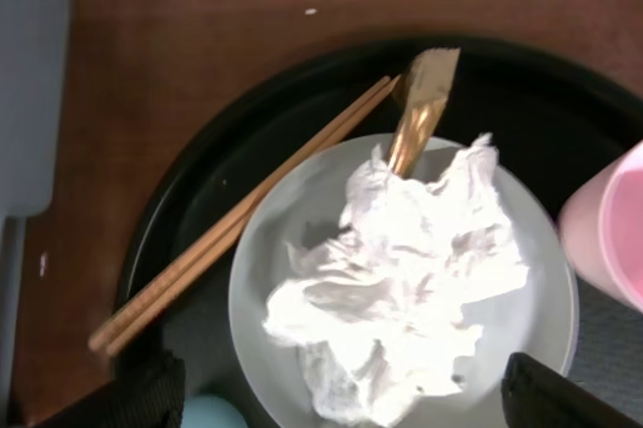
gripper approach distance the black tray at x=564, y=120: 16 cm
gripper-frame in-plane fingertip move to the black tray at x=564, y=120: Right: 12 cm; up: 3 cm
